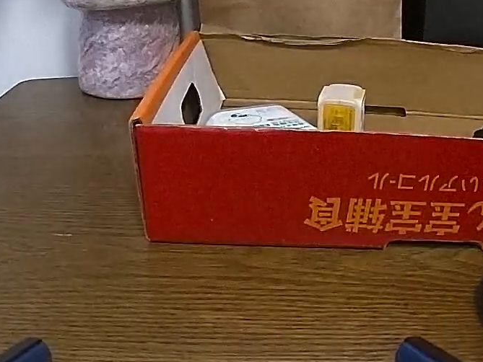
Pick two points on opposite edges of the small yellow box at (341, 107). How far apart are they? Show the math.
Physical span ≈ 3.4 cm
Opposite edges: (317, 106), (364, 108)
Apparent span = √((364 - 317)² + (108 - 106)²) = 47 px
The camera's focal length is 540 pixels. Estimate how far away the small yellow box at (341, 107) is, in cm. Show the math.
Distance = focal length · physical span / apparent span = 540 · 3.4 / 47 = 39.1 cm
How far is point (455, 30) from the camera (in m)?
0.447
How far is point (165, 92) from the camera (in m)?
0.316
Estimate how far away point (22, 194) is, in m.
0.351
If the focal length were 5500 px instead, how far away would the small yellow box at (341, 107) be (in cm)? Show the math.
Distance = focal length · physical span / apparent span = 5500 · 3.4 / 47 = 397.9 cm
